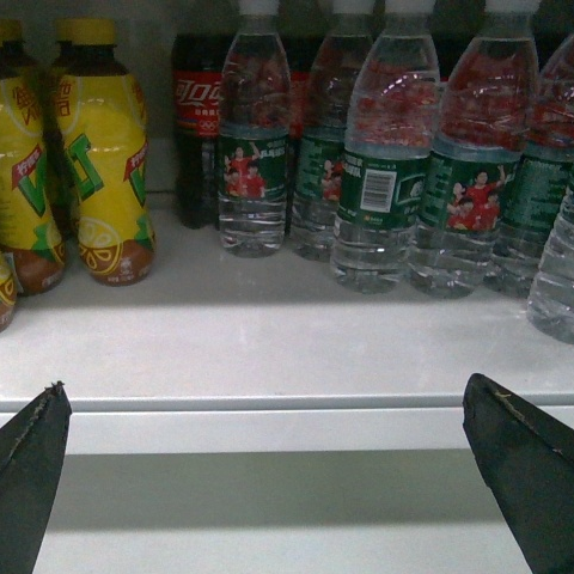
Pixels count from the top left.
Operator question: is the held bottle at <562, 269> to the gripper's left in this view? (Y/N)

N

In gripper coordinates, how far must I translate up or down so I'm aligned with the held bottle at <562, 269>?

The gripper should go 3.1 in down.

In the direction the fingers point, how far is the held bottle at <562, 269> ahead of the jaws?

Something like 8.6 in.

